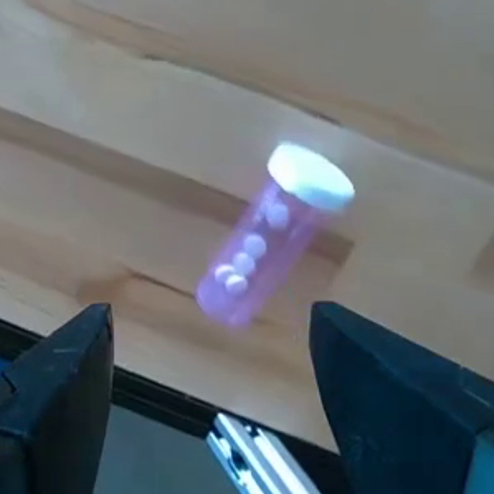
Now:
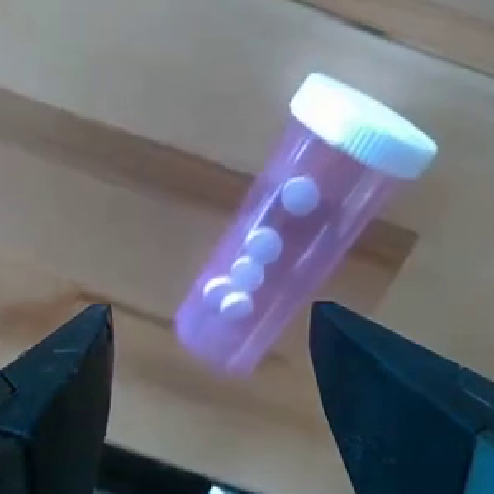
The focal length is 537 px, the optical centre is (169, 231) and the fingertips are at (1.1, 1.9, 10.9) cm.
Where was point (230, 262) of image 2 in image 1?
[232, 256]
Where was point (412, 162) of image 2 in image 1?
[335, 202]
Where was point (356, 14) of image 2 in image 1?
[318, 109]
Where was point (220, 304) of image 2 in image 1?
[226, 283]
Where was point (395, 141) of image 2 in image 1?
[324, 191]
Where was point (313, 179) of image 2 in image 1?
[286, 206]
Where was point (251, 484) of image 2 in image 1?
[247, 412]
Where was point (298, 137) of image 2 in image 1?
[273, 183]
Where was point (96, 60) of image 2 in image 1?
[152, 128]
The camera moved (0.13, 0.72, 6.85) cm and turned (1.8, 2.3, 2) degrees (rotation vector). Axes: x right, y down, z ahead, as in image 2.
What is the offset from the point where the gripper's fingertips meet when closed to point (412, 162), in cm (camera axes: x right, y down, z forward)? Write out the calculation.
In image 1: (335, 202)
Lens distortion: small
Corrected for the turn = (335, 202) rotated by (-1.8, -2.3, -2) degrees = (311, 214)
Parallax in x = 311 − 412 = -101 px
Pixels from centre = 311 − 169 = 142 px
Depth = (focal length × move right − pixels from centre × move ahead) ÷ parallax = (537 × 0.13 − 142 × 6.85) ÷ (-101) = (69.81 − 972.7) ÷ (-101) = -902.89 ÷ (-101) = 8.9 cm
Right of the camera = (x − centre x) × depth ÷ focal length = (412 − 169) × 8.9 ÷ 537 = 4.0 cm
Down from the camera = (y − centre y) × depth ÷ focal length = (162 − 231) × 8.9 ÷ 537 = -1.1 cm
From the fingertips = (right, down, depth) − fingertips = (4.0, -1.1, 8.9) − (1.1, 1.9, 10.9) = (2.9, -3.0, -2.0) cm
Would the fingertips close on that exact spot? no
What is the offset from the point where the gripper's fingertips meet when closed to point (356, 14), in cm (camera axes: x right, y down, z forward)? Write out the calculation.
In image 1: (318, 109)
Lens distortion: small
Corrected for the turn = (318, 109) rotated by (-1.8, -2.3, -2) degrees = (290, 123)
Parallax in y = 123 − 14 = 109 px
Pixels from centre = 123 − 231 = -108 px
Depth = (focal length × move down − pixels from centre × move ahead) ÷ parallax = (537 × 0.72 − (-108) × 6.85) ÷ 109 = (386.64 − (-739.8)) ÷ 109 = 1126.44 ÷ 109 = 10.3 cm
Right of the camera = (x − centre x) × depth ÷ focal length = (356 − 169) × 10.3 ÷ 537 = 3.6 cm
Down from the camera = (y − centre y) × depth ÷ focal length = (14 − 231) × 10.3 ÷ 537 = -4.2 cm
From the fingertips = (right, down, depth) − fingertips = (3.6, -4.2, 10.3) − (1.1, 1.9, 10.9) = (2.5, -6.1, -0.6) cm
Would the fingertips close on that exact spot? no
